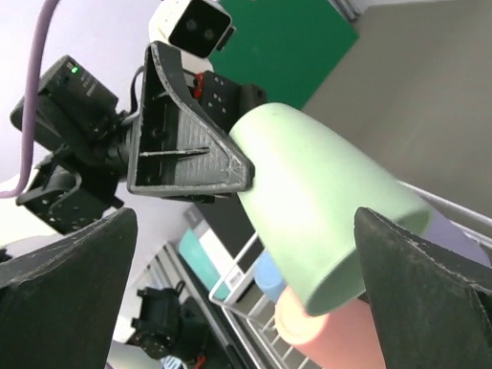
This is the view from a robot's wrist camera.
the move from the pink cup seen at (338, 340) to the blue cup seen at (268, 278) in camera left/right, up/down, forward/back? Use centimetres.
5.8 centimeters to the left, then 2.8 centimeters up, then 9.0 centimeters forward

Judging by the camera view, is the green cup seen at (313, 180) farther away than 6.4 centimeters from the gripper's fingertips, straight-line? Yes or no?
No

